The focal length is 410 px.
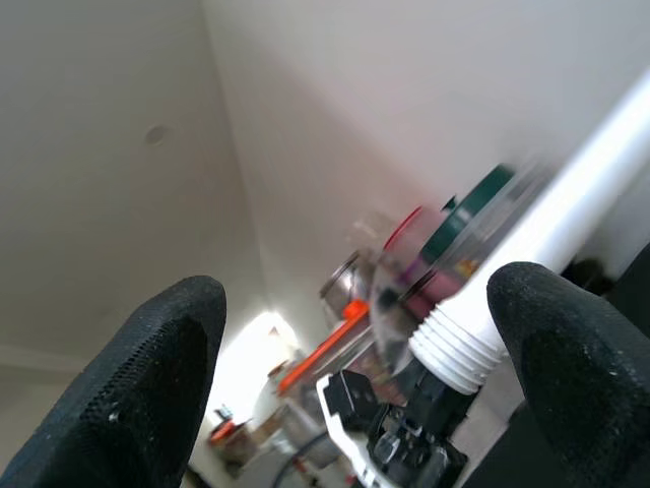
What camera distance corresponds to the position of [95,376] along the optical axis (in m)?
0.062

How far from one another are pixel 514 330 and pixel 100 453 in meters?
0.079

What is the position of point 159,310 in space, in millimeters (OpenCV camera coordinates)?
(-31, 13, 76)

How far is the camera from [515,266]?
0.315 ft

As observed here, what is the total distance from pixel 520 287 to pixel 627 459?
3.5 cm

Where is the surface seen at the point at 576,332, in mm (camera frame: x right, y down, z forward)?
(42, 16, 69)

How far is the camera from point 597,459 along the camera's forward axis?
65mm

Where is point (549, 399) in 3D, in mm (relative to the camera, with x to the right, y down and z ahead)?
(42, 30, 76)

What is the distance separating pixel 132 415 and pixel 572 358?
0.072 metres

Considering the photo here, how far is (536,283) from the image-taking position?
85 mm

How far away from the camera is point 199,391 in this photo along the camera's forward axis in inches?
3.12

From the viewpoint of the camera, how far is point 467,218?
91.6 cm

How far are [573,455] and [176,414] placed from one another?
6.9 centimetres

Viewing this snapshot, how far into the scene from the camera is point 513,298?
0.089 m

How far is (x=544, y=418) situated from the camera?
3.06 inches

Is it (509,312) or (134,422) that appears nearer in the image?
(134,422)

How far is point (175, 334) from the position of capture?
72 millimetres

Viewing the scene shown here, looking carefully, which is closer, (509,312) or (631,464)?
(631,464)
